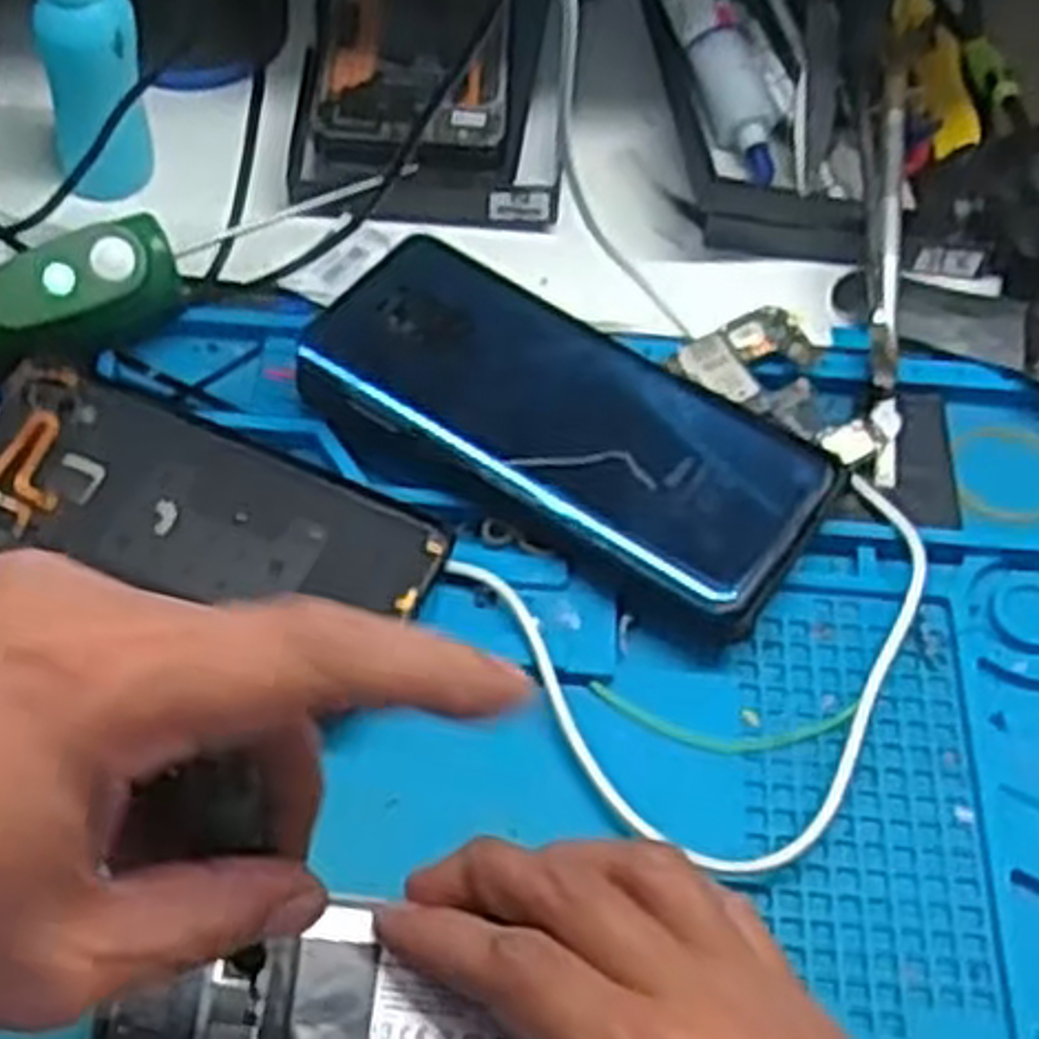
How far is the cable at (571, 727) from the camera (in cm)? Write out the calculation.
Opposite edges: (444, 575), (929, 575)
True size ≈ 14.3 cm
Size in the image = 929 − 444 = 485 px
Focal length ≈ 1480 px
Distance = focal length × true size / size in the image = 1480 × 14.3 / 485 = 43.6 cm
